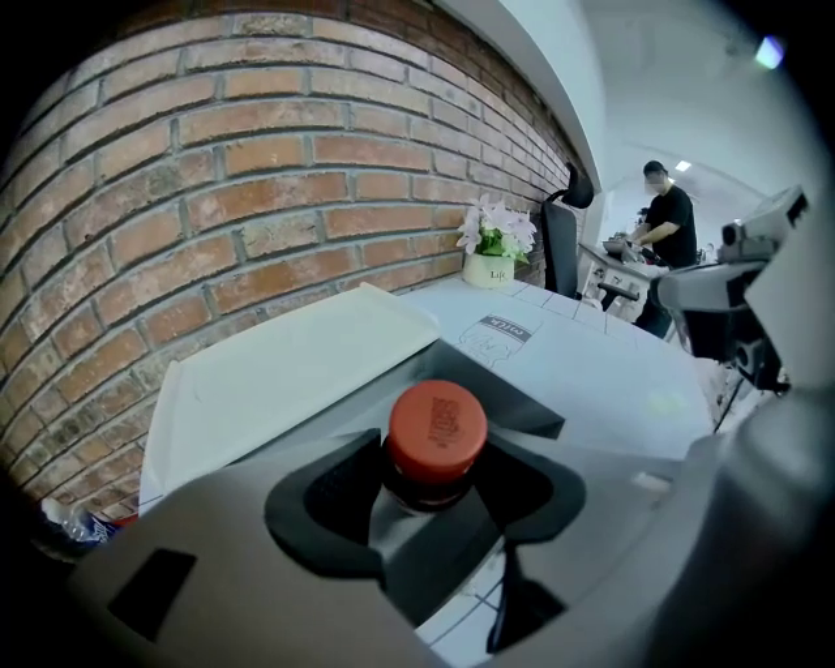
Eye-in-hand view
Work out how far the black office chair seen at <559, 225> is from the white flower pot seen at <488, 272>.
24.7 inches

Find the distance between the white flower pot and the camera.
16.6 inches

